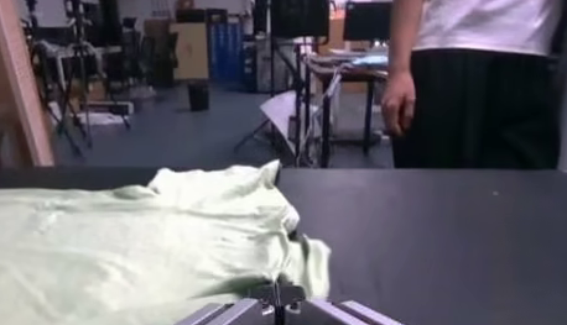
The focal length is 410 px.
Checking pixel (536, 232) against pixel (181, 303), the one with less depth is pixel (181, 303).
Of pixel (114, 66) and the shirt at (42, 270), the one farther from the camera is pixel (114, 66).
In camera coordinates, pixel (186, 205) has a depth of 44 cm.
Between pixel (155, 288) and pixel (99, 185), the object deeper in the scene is pixel (99, 185).
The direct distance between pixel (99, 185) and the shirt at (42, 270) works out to 21 cm.
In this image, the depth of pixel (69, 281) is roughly 30 cm.
